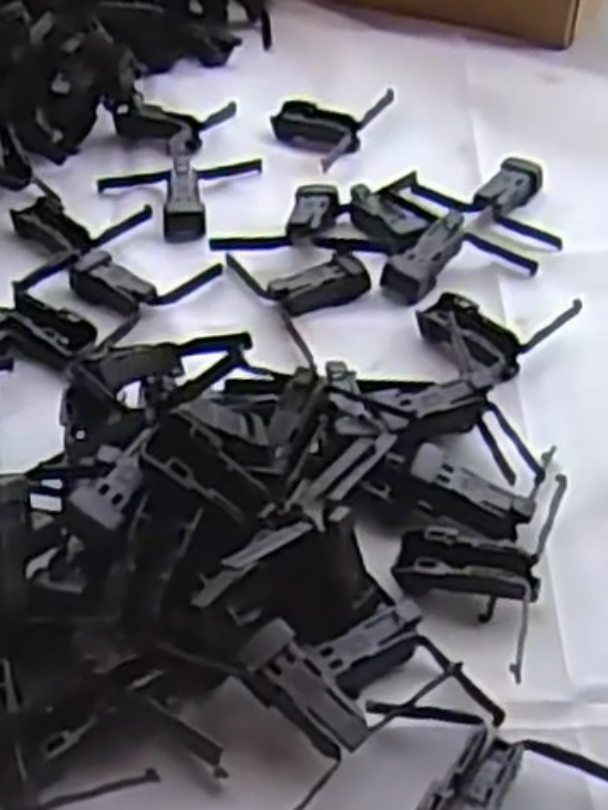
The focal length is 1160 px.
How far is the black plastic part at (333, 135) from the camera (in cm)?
62.1
